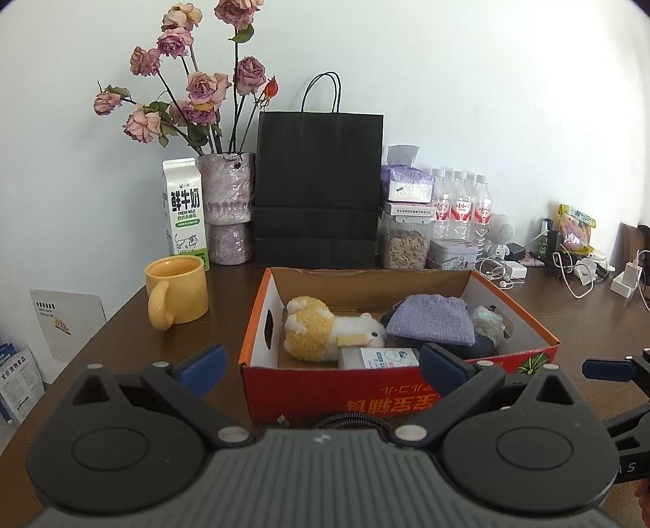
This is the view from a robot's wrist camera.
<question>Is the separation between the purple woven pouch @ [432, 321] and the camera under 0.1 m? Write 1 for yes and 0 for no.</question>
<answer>0</answer>
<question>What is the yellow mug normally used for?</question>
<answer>It is normally used for holding and drinking beverages such as coffee or tea.</answer>
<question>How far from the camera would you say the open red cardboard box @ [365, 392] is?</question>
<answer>approx. 0.242 m</answer>
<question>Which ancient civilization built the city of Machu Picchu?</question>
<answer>Machu Picchu was built by the Inca civilization in the fifteenth century.</answer>
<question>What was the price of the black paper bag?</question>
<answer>The photo cannot show that.</answer>
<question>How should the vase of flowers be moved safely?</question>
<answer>Grip the vase firmly around its body and keep it upright, avoiding the delicate blooms.</answer>
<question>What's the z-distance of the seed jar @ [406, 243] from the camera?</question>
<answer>approx. 0.630 m</answer>
